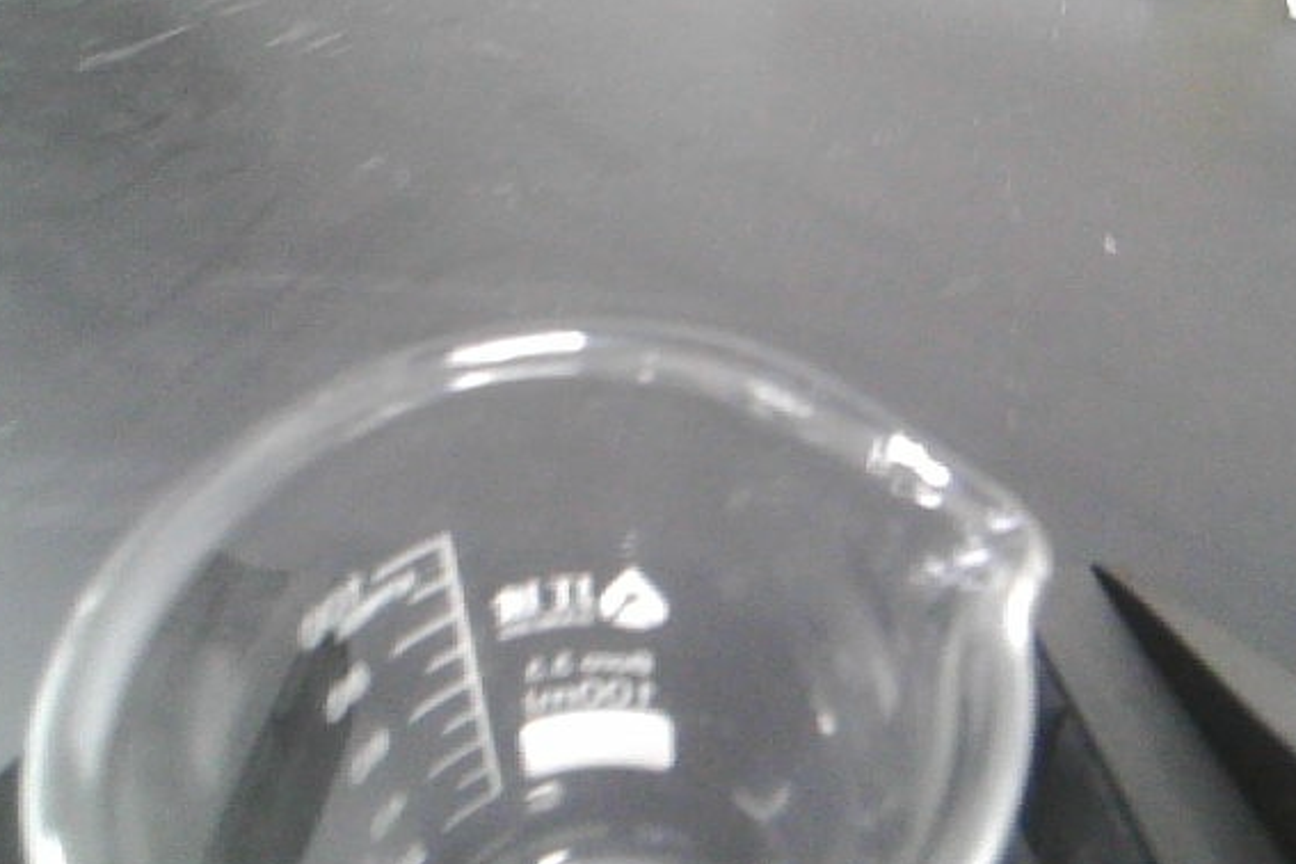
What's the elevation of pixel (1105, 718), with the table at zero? approximately 5.4 cm
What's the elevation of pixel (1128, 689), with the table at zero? approximately 5.2 cm
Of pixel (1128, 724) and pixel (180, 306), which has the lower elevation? pixel (180, 306)
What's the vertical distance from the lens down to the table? approximately 12.9 cm
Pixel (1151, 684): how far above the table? approximately 5.2 cm
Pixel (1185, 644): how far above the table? approximately 5.6 cm
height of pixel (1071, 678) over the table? approximately 5.3 cm
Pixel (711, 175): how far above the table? approximately 0.0 cm
